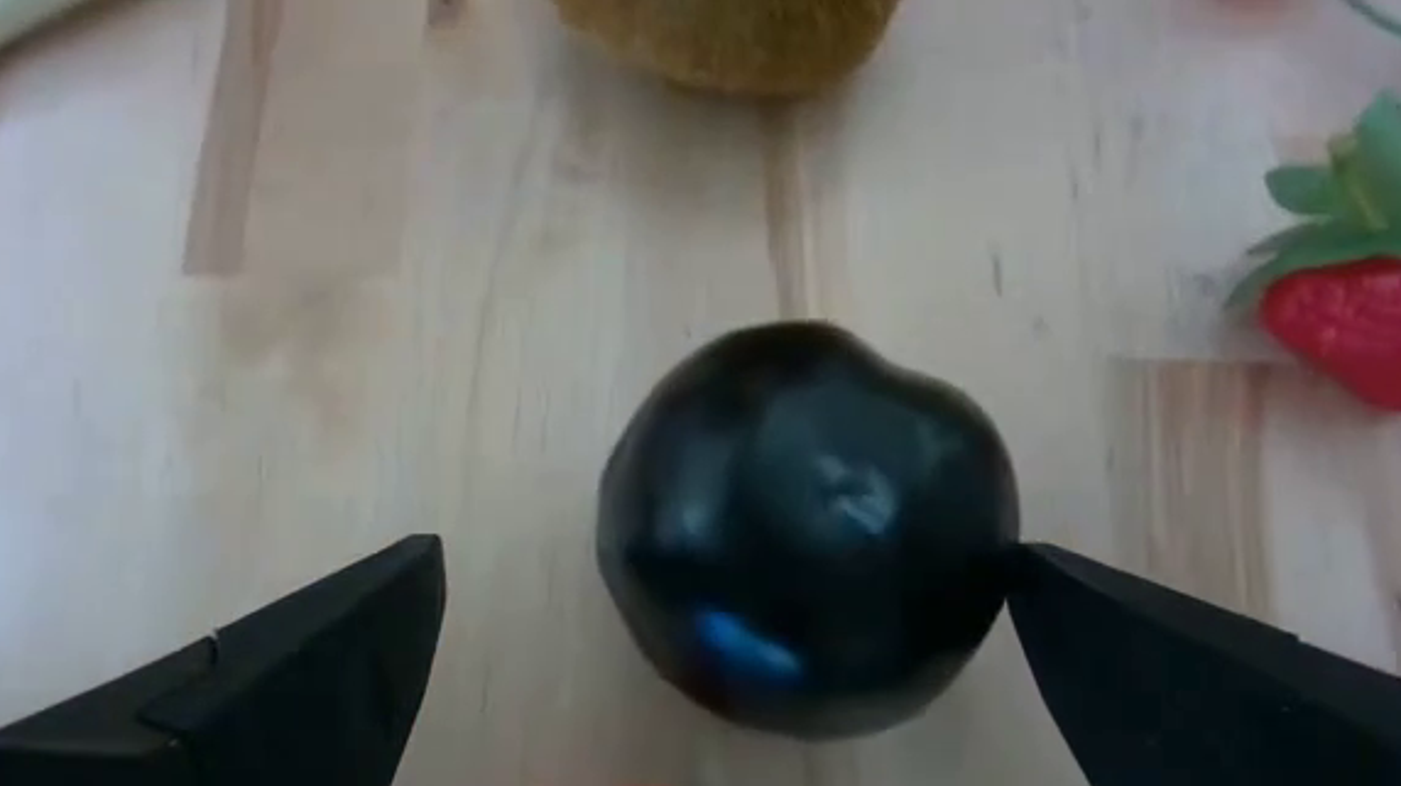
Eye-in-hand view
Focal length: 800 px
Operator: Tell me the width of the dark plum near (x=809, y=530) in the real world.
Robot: 2.1 in
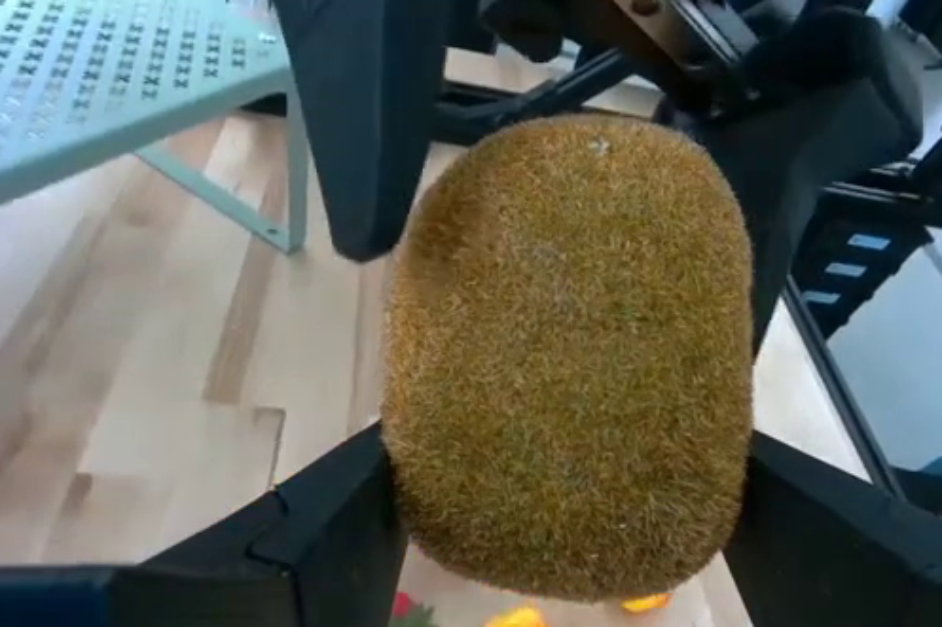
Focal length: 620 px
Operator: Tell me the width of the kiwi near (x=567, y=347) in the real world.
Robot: 1.9 in
